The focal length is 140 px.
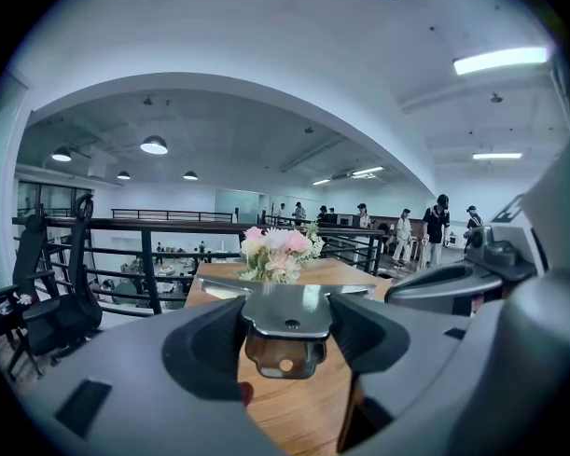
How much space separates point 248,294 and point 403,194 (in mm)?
5583

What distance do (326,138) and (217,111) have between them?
8.953ft

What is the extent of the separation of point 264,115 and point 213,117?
121.4 cm

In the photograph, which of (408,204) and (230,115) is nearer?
(230,115)

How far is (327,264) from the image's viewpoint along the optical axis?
0.967 metres

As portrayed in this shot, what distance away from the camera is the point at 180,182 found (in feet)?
14.439

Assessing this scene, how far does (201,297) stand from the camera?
446 millimetres

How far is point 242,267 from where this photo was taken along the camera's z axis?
2.572 feet

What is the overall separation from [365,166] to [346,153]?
3.420 ft

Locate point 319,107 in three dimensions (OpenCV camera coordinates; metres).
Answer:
(0.318, -1.115, 1.044)

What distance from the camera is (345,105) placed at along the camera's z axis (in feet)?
3.929

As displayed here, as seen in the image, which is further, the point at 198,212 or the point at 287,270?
the point at 198,212

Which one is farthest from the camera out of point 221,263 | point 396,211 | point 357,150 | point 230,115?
point 396,211

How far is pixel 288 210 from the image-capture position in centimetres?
540.3

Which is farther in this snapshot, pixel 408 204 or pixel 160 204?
pixel 160 204

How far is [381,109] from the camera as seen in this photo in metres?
1.547

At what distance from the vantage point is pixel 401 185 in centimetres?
385.0

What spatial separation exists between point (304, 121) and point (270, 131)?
96.5 cm

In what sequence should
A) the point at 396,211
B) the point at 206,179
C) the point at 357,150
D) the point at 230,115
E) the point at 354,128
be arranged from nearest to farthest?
the point at 354,128, the point at 230,115, the point at 357,150, the point at 396,211, the point at 206,179

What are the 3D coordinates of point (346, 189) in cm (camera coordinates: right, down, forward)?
(252.6, -157.1, 539.1)

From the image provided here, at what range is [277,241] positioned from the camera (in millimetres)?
252

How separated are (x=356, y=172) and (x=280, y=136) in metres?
2.913

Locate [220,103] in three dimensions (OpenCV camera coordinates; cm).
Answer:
(-131.3, -252.3, 215.2)
